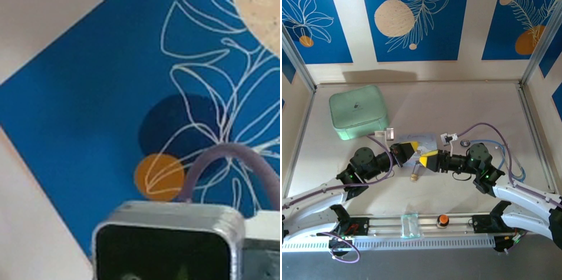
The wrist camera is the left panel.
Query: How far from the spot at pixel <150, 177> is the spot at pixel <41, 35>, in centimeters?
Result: 24.2 cm.
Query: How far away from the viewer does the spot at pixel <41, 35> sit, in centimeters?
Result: 77.1 cm.
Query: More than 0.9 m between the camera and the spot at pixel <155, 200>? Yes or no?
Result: No.
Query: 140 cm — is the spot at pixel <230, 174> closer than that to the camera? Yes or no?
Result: Yes.
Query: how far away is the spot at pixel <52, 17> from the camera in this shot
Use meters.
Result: 0.772 m.
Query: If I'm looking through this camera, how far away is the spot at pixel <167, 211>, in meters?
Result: 0.175 m.
